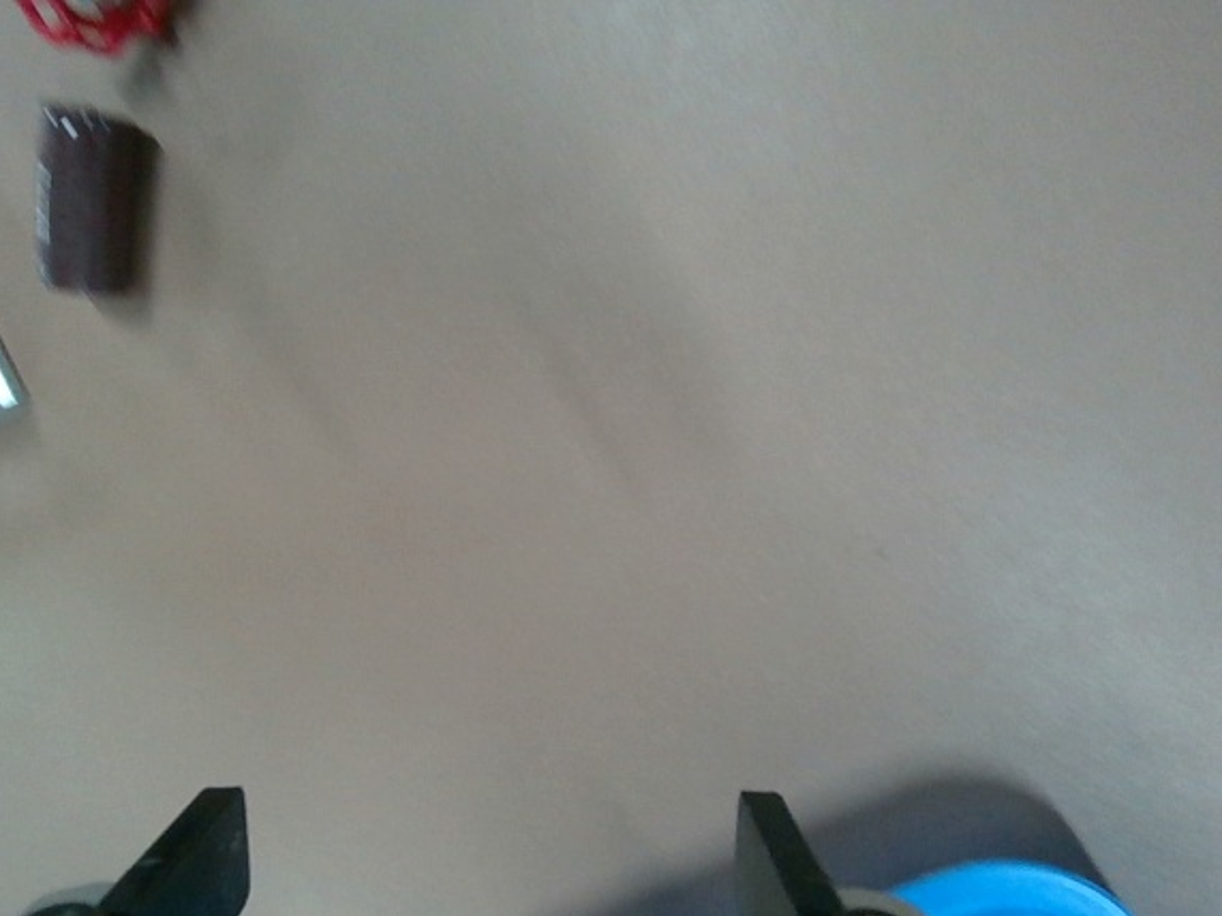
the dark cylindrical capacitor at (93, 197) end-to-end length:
62mm
